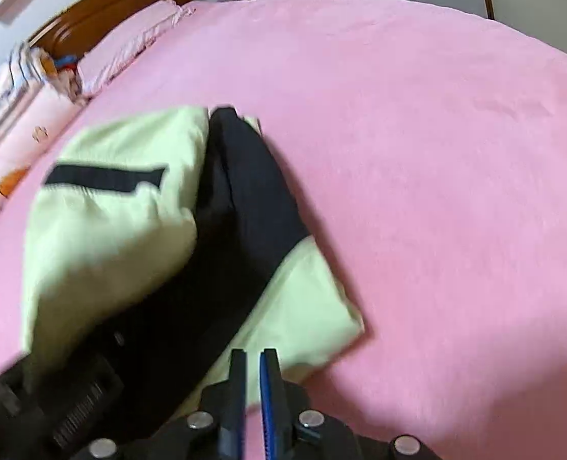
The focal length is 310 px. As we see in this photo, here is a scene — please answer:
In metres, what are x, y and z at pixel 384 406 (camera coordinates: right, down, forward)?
(0.047, 0.075, 0.116)

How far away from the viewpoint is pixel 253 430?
131 millimetres

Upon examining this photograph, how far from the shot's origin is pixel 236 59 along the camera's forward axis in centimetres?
45.8

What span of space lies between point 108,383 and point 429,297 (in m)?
0.162

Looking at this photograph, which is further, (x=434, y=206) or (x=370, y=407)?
(x=434, y=206)

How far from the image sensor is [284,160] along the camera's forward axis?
0.241m

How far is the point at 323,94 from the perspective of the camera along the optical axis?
276mm

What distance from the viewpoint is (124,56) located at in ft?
3.539

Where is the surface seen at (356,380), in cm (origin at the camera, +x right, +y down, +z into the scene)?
(3.5, 6.8, 12.8)

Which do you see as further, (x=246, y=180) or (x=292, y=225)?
(x=246, y=180)

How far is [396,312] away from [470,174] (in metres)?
0.097

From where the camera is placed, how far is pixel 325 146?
22.9cm

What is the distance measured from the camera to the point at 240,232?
0.612ft

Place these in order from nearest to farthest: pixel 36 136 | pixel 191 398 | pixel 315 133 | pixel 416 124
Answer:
pixel 191 398 → pixel 416 124 → pixel 315 133 → pixel 36 136

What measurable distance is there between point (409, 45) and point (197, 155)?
0.841ft

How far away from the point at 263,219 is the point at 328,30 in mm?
357

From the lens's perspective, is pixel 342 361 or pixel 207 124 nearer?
pixel 342 361

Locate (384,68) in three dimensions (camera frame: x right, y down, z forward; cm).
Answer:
(10.1, -16.0, 26.4)

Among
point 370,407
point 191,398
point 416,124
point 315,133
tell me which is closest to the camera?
point 370,407

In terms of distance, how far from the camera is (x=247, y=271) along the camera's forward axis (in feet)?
0.554

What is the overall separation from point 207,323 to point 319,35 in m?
0.407

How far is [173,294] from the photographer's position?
180 millimetres

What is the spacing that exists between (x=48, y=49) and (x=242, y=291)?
5.990ft
